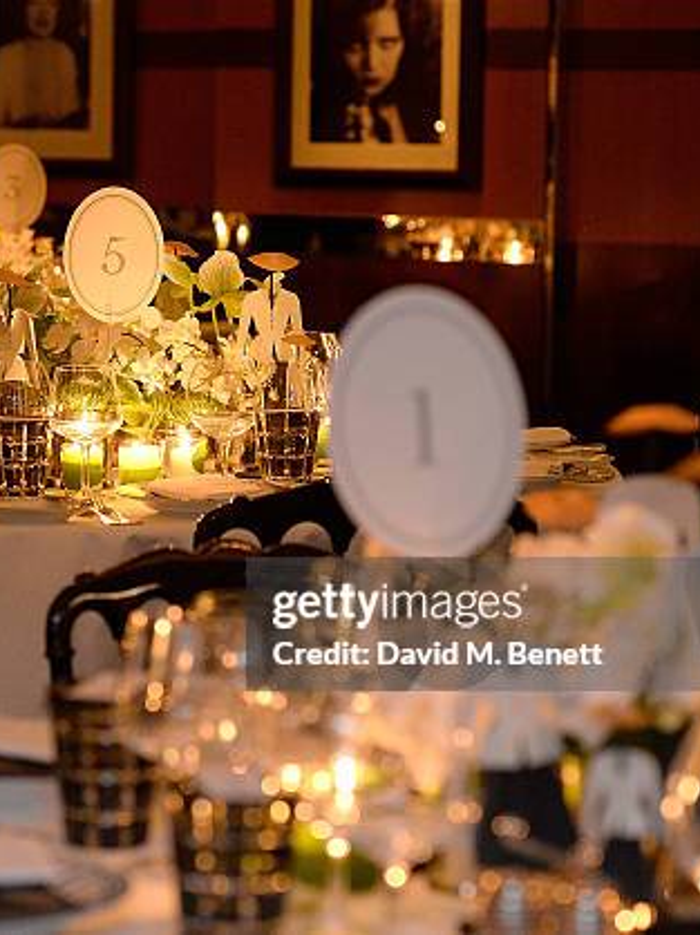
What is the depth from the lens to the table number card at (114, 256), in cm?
505.1
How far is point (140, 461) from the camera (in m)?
5.332
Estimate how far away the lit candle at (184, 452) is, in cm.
539.5
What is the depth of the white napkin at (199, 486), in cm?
500.6
